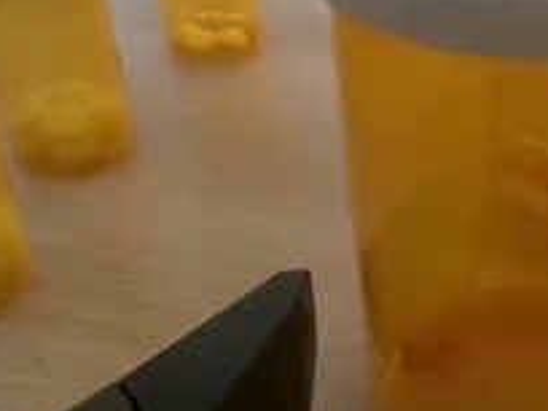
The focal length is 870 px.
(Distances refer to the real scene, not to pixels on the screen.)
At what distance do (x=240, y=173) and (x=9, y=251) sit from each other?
0.042m

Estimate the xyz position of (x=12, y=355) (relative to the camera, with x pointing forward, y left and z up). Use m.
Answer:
(0.130, 0.035, -0.021)

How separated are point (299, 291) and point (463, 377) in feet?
0.076

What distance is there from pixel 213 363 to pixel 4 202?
0.065m

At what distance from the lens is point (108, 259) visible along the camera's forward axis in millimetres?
146

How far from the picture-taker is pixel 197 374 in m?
0.079

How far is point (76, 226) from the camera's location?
15.4 centimetres

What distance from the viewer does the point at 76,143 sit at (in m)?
0.162

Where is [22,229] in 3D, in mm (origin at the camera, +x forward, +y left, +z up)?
(142, 37, -3)

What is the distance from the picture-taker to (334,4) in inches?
2.66

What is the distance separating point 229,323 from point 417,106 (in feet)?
0.113

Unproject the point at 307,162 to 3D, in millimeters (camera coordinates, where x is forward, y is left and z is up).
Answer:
(162, -7, 8)

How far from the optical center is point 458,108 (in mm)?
65

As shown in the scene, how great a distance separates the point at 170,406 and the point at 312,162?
3.65 inches

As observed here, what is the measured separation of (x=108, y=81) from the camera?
0.531 feet

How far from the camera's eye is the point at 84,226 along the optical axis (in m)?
0.154

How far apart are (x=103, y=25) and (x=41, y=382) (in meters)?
0.064

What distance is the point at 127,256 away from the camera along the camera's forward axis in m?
0.146
